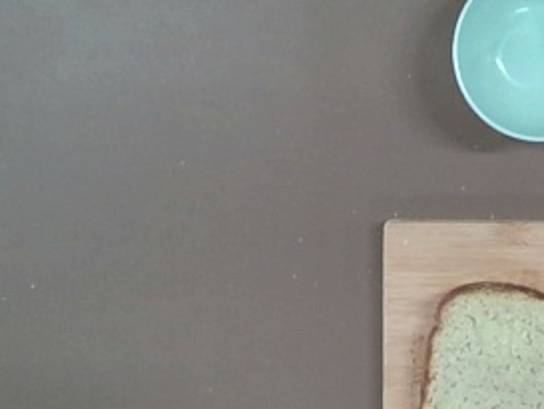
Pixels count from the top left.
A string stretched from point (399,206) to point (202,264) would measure 16.1 cm.
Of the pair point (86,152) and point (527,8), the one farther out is point (86,152).
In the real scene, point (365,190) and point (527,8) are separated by 17.6 cm, point to point.
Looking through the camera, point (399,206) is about 58.1 cm away.
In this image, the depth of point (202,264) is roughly 61.8 cm.
